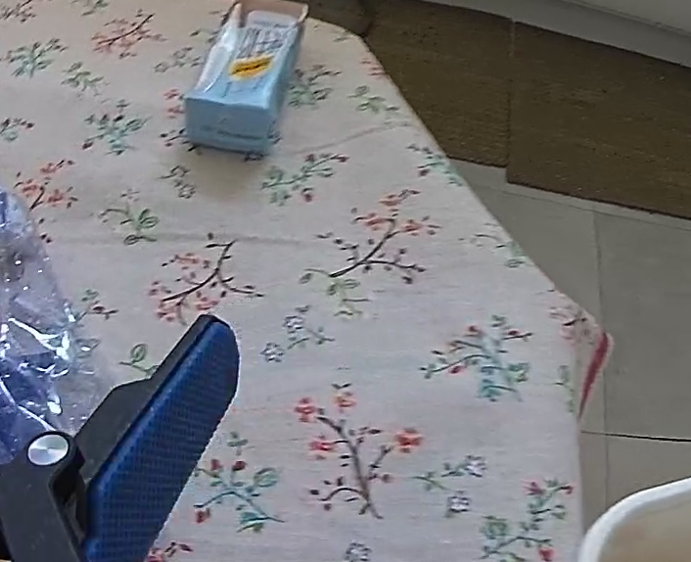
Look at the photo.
Query: Work out how far the surface at (386, 138) is from the camera's viewpoint. A rough figure will do. Answer in a sentence.
Result: In this image, the depth of the surface at (386, 138) is roughly 35 centimetres.
Query: Is the surface at (368, 360) more remote from the camera than the surface at (463, 127)? (yes/no)
Result: No.
Query: Taking 60 centimetres as the threshold, is the surface at (204, 233) beyond it from the camera? (yes/no)
Result: No.
Query: So how far is the surface at (204, 233) from the surface at (463, 127)? A rough figure will do. Answer in a sentence.
Result: As the crow flies, the surface at (204, 233) to the surface at (463, 127) is 53 centimetres.
